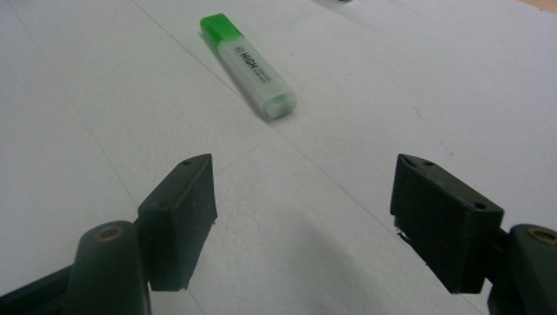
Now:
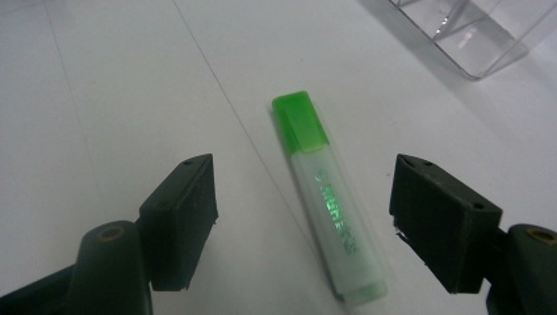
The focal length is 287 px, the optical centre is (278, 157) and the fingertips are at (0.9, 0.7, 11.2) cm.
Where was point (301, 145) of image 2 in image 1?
[223, 38]
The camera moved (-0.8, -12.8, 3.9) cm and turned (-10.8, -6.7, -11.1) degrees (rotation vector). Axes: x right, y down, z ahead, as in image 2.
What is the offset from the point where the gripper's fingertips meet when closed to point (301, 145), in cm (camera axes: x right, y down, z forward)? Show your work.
In image 1: (223, 38)
Lens distortion: small
Corrected for the turn = (223, 38) rotated by (10.8, 6.7, 11.1) degrees = (285, -36)
Shift in y = -36 - 145 = -181 px
Pixels from centre = -36 - 157 = -193 px
Depth = (focal length · move down - pixels from centre · move ahead) / shift = (287 · (-12.8) - (-193) · 3.9) / (-181) = (-3673.6 - (-752.7)) / (-181) = -2920.9 / (-181) = 16.1 cm
Right of the camera = (x - centre x) · depth / focal length = (301 - 278) · 16.1 / 287 = 1.3 cm
Down from the camera = (y - centre y) · depth / focal length = (145 - 157) · 16.1 / 287 = -0.7 cm
From the fingertips = (right, down, depth) - fingertips = (1.3, -0.7, 16.1) - (0.9, 0.7, 11.2) = (0.4, -1.4, 4.9) cm
Between the fingers? no
